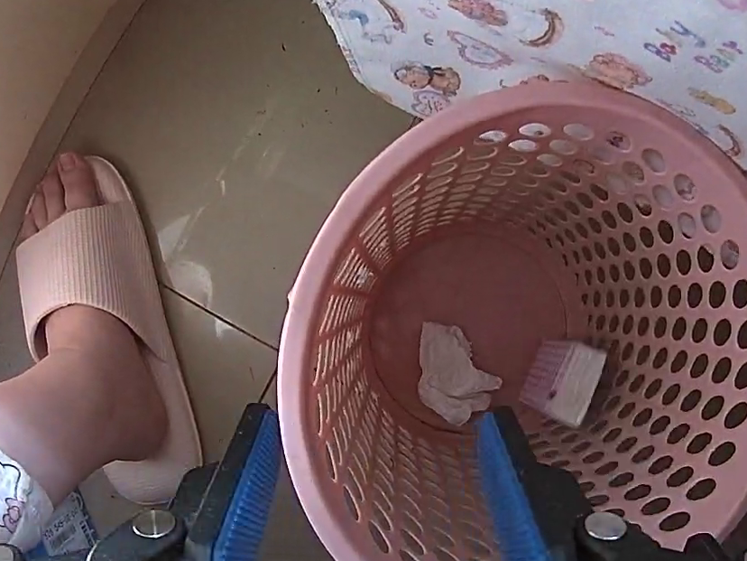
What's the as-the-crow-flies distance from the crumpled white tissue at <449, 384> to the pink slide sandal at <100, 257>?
26.9 cm.

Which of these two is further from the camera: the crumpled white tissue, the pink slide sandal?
The crumpled white tissue.

